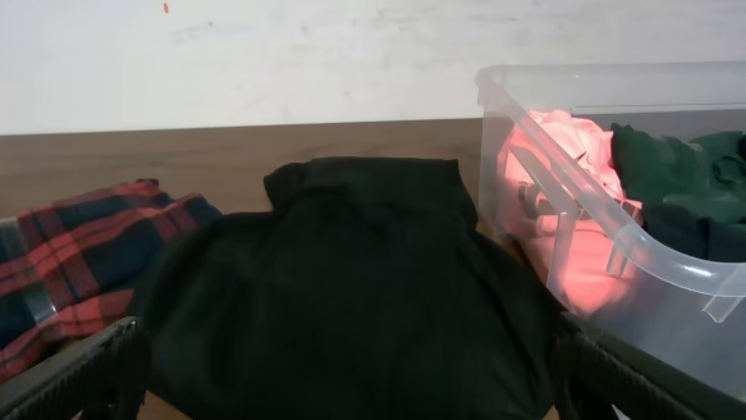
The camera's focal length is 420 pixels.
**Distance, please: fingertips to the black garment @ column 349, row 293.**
About 17.1 cm straight-line.

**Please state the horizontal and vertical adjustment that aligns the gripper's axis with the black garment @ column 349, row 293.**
You'd move 0.7 cm right and 10.3 cm down.

